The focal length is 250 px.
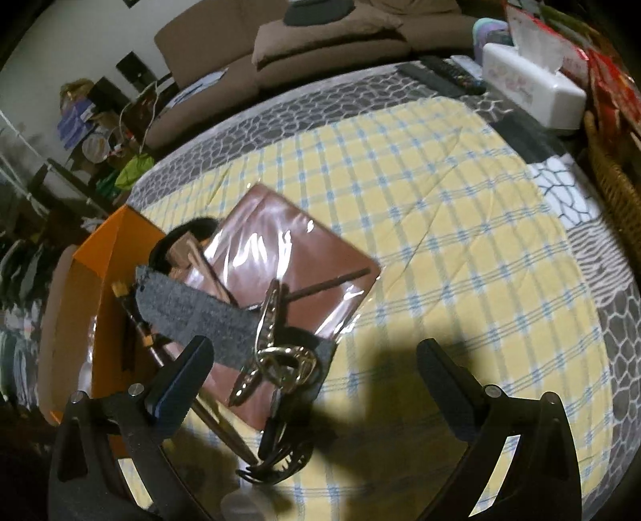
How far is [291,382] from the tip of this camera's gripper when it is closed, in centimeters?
5.8

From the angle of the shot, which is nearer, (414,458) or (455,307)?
(414,458)

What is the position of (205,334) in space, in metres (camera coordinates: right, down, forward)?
(-0.084, 0.052, 0.172)

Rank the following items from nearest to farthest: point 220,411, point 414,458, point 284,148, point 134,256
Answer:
point 414,458 → point 220,411 → point 134,256 → point 284,148

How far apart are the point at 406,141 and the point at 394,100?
0.12m

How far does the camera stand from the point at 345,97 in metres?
0.35

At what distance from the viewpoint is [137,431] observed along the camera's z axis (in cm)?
4.5

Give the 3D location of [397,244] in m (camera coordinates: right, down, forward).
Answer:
(0.073, -0.020, 0.208)

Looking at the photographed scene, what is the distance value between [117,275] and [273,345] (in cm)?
19.4

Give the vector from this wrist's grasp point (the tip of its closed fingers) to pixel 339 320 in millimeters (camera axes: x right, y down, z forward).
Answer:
(18, 5, 60)

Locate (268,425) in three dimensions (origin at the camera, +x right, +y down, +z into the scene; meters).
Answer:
(-0.036, 0.123, 0.162)

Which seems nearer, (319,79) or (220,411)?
(220,411)

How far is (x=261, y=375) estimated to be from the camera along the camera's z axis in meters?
0.18

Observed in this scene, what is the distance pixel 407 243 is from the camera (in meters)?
0.20

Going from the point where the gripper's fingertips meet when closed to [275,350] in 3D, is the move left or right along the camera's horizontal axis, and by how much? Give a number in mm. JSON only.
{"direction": "left", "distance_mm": 28}

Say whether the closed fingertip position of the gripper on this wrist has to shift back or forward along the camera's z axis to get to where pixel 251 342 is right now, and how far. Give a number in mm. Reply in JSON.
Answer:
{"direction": "forward", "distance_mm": 50}

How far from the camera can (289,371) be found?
0.16 metres

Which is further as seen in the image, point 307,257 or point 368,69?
point 368,69

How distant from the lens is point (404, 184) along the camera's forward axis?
0.23 m

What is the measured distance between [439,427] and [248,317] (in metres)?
0.17

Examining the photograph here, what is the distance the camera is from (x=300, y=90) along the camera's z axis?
1.377 feet

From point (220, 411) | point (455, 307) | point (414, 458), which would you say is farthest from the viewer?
point (220, 411)

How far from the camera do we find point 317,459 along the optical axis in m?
0.15

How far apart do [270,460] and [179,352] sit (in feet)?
0.39

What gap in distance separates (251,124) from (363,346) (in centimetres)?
43.7

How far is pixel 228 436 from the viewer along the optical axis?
6.66 inches

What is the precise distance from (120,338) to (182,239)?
128 mm
